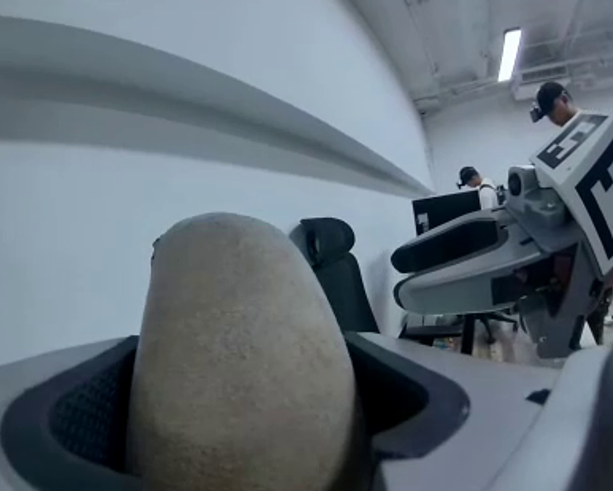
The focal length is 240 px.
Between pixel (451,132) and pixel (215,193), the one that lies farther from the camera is pixel (451,132).
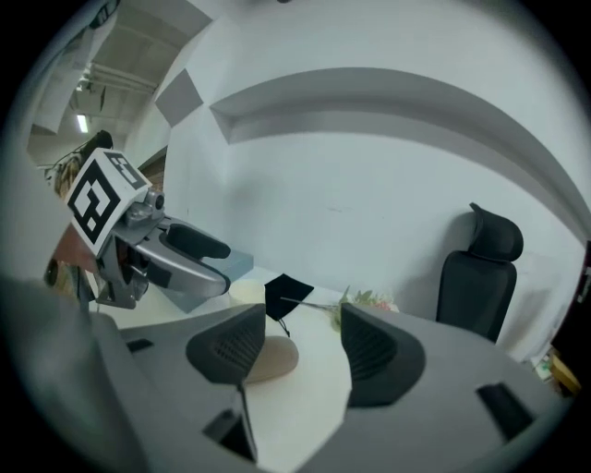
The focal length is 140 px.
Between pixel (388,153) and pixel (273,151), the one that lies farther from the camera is pixel (273,151).
